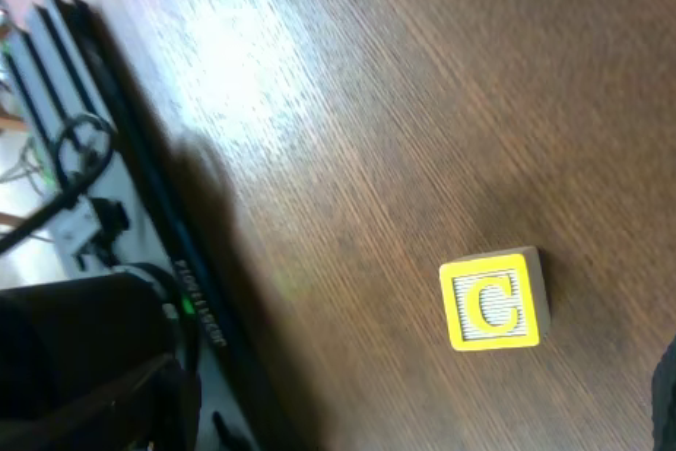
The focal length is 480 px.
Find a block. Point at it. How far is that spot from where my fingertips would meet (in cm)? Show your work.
Where the fingertips would meet: at (401, 386), depth ~ 9.5 cm
Block: at (491, 280), depth ~ 15.7 cm
Forward = object depth - fingertip depth = 15.7 - 9.5 = 6.2 cm
Right of the fingertips ~ 3.0 cm
Down from the fingertips ~ -1.2 cm
Distance = sqrt(forward**2 + right**2 + down**2) = sqrt(6.2**2 + 3.0**2 + (-1.2)**2) = 7.0 cm
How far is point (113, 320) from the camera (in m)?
0.18
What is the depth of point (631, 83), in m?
0.17
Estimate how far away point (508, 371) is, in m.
0.18
